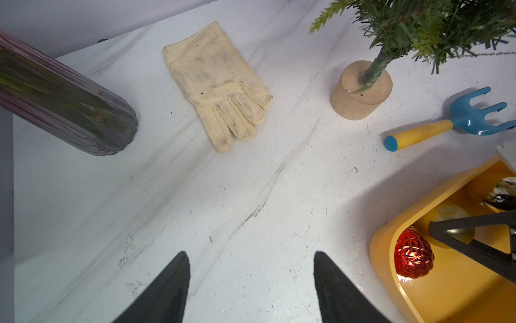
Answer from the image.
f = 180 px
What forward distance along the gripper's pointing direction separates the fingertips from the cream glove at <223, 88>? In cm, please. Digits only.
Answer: 29.8
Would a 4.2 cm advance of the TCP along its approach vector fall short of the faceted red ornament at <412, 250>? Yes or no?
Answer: yes
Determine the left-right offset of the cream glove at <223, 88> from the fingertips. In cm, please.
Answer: left 5.8
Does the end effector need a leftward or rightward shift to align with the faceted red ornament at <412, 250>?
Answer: right
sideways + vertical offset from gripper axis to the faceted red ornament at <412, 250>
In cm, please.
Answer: right 19.7; down 10.8
